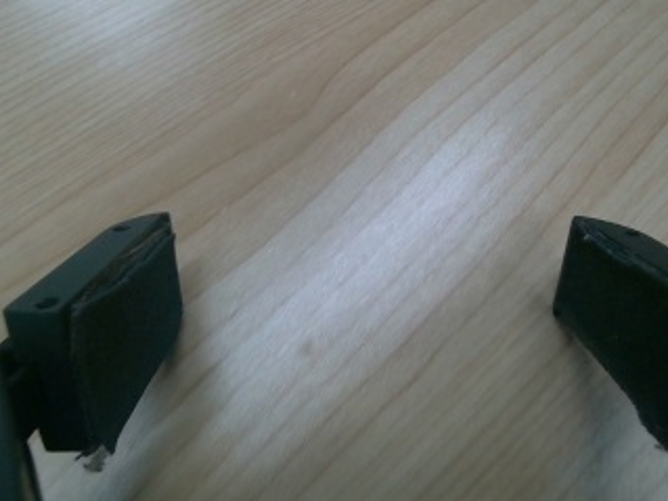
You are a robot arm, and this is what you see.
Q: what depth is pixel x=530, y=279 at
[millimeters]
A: 108
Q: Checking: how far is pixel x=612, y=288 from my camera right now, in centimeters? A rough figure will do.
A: 8
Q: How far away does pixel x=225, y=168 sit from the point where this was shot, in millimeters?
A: 118
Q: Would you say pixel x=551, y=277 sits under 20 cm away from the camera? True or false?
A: true
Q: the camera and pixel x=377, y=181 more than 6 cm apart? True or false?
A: true
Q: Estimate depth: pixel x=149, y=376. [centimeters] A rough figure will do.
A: 8
